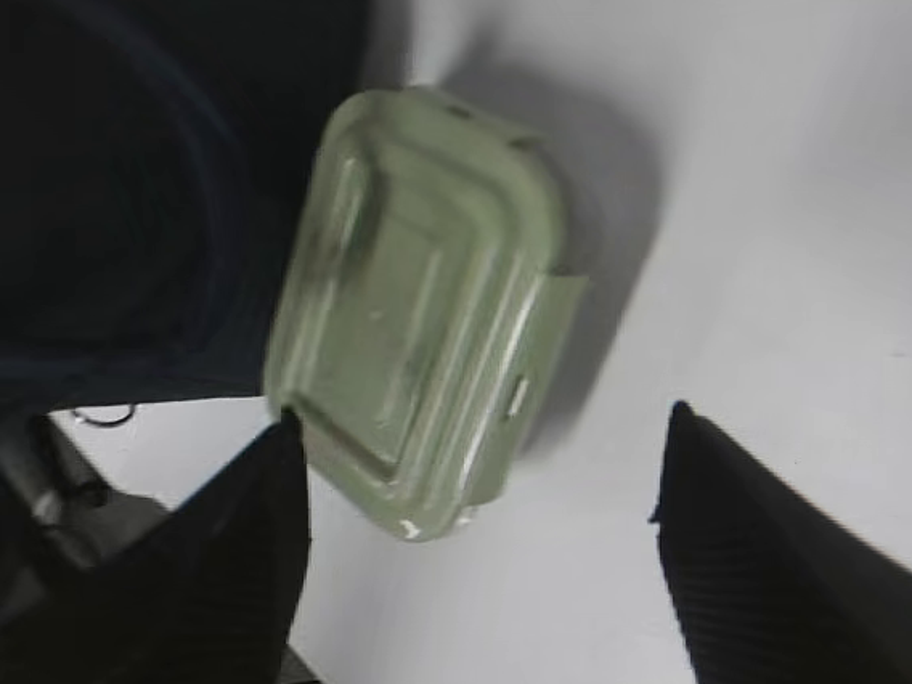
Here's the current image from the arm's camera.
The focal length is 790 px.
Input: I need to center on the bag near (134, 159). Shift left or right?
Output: left
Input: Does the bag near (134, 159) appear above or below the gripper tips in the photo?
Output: above
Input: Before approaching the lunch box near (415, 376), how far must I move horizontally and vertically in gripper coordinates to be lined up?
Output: 2.0 cm to the left, then 5.3 cm down
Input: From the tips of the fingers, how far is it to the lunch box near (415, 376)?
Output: around 13.5 cm
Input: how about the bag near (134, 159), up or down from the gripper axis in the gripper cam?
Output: up
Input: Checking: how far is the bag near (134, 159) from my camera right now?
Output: around 24.3 cm
